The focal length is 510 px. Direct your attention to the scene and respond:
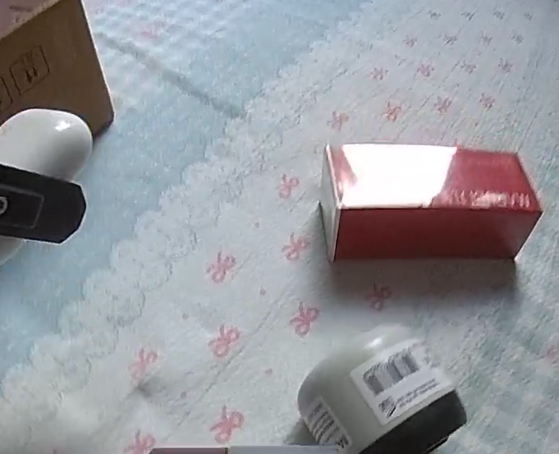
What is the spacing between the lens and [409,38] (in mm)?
372

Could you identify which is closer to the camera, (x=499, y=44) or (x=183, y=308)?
(x=183, y=308)

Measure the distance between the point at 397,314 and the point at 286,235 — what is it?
0.07 metres

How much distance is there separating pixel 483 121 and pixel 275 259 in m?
0.18

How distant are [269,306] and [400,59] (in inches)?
8.76

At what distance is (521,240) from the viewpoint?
0.24 metres

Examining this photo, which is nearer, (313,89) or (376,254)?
(376,254)

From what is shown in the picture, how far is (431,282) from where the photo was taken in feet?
0.80

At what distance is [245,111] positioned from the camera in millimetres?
313

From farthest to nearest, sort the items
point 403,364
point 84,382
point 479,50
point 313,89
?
point 479,50 > point 313,89 > point 84,382 > point 403,364

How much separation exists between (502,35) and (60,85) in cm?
35.1

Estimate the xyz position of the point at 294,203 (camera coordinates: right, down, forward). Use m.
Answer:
(0.008, -0.013, 0.271)

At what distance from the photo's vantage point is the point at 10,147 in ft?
0.43

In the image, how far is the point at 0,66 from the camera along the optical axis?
21.7cm

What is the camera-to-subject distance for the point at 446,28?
15.29 inches

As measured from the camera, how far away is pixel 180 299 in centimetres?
23.6

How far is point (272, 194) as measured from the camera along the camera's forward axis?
0.899 feet

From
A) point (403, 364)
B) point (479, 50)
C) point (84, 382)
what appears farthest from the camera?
point (479, 50)

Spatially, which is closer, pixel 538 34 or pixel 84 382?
pixel 84 382

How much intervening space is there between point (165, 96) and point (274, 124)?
0.256 feet

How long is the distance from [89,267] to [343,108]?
18.0cm

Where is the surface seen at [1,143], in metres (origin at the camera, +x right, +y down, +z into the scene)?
(-0.080, -0.029, 0.131)

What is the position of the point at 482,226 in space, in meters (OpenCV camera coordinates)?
(0.098, -0.005, 0.233)
